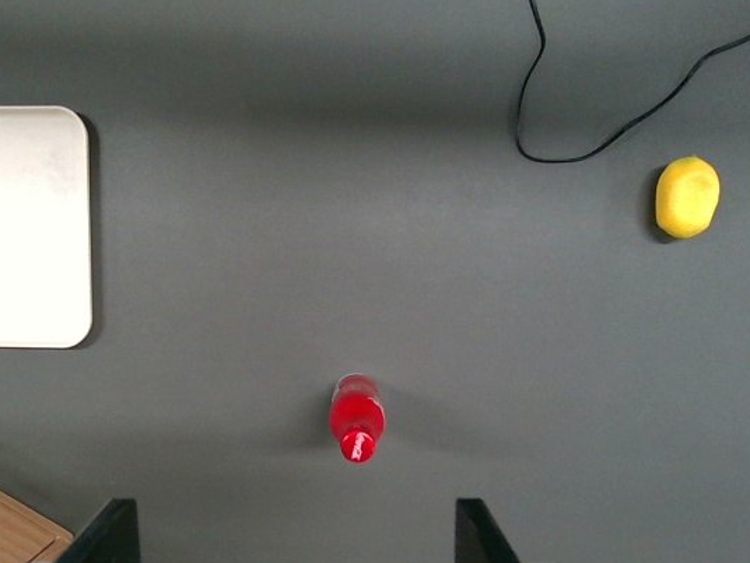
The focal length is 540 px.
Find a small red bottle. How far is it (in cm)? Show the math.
Position in the image: (358, 418)
Edge pixels: (329, 418), (385, 418)
Span in the image = 385 - 329 = 56 px
Real span: about 5.1 cm
Distance = focal length * real span / span in the image = 540 * 5.1 / 56 = 49.2 cm
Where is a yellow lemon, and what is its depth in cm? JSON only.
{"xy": [686, 198], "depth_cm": 54.2}
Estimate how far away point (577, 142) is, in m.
0.581
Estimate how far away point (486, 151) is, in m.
0.585
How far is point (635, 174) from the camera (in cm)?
58.1
